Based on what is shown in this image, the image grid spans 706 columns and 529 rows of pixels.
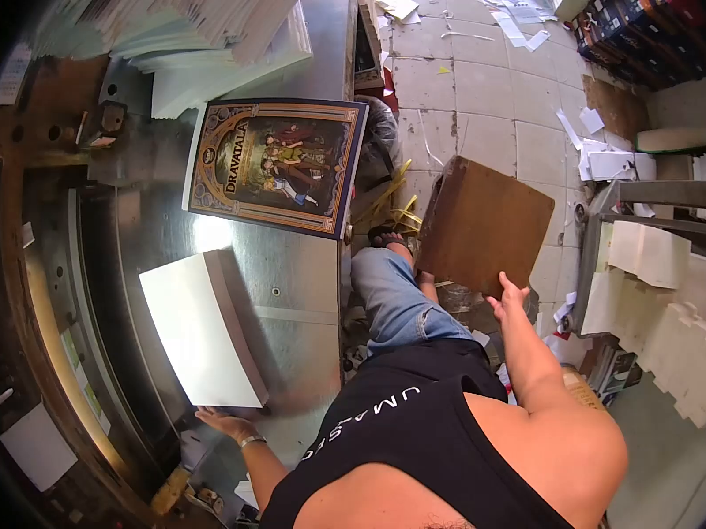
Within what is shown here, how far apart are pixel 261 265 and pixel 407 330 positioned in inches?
11.20

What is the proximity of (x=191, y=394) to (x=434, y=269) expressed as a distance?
63.6 centimetres

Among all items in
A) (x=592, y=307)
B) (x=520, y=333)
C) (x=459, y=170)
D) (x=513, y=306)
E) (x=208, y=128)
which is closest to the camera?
(x=208, y=128)

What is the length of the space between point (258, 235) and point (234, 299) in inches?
5.28

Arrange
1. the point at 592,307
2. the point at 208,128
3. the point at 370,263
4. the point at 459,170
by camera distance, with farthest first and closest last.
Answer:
the point at 592,307, the point at 370,263, the point at 459,170, the point at 208,128

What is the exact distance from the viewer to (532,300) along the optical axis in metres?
1.09

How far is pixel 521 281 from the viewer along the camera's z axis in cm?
58.6

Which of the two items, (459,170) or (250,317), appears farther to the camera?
(459,170)

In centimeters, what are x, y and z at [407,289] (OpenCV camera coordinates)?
(11.6, 5.4, 57.4)

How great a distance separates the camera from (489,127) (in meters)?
0.96

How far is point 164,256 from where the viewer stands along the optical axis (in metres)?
0.48

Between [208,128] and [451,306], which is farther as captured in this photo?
[451,306]

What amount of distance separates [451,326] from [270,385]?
14.81 inches

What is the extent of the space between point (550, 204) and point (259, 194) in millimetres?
640

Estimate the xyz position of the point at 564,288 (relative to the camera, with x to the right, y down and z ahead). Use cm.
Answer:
(101.6, 11.7, 102.6)

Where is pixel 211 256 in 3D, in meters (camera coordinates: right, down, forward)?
(-0.251, -0.013, 0.438)

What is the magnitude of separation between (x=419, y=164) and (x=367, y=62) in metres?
0.64

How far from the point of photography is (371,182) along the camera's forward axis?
110.8cm

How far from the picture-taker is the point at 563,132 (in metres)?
0.86

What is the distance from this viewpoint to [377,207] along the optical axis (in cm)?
115.1

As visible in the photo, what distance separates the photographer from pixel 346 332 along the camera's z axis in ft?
3.03

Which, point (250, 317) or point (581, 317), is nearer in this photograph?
point (250, 317)

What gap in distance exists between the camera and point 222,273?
460 millimetres
